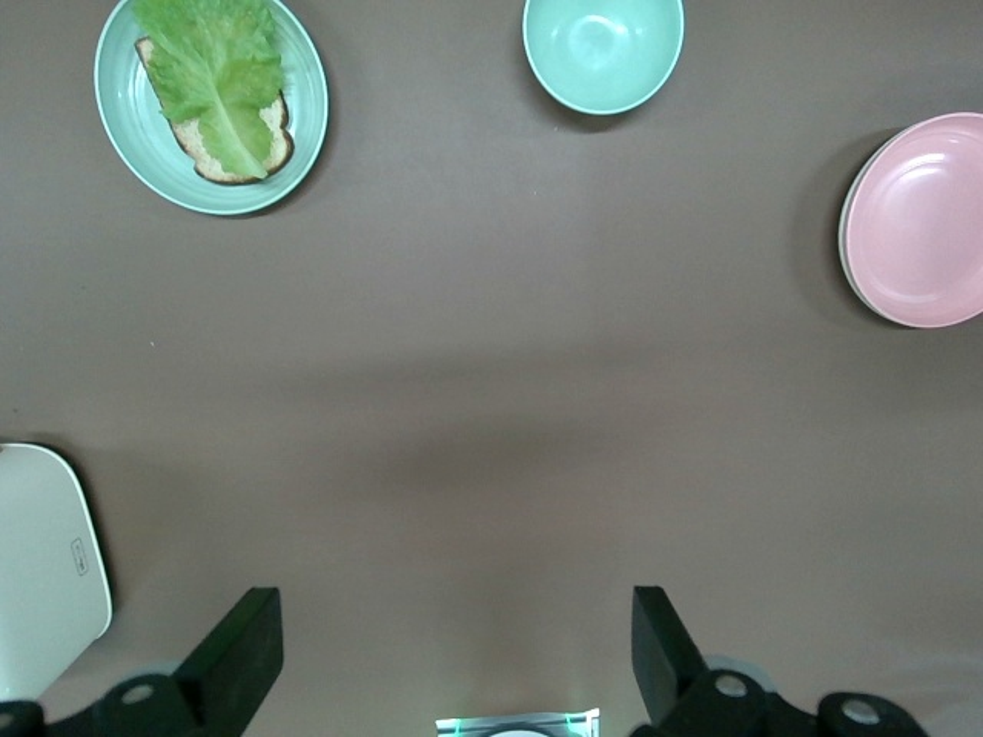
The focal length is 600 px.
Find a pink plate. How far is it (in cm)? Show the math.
Position in the image: (923, 221)
Edge pixels: (910, 126), (910, 326)
Apparent size = 326 - 126 = 200 px
Actual size ≈ 18.8 cm
Depth = focal length * actual size / apparent size = 600 * 18.8 / 200 = 56.4 cm
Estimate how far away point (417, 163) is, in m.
0.557
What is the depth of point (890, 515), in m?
0.659
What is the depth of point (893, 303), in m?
0.588
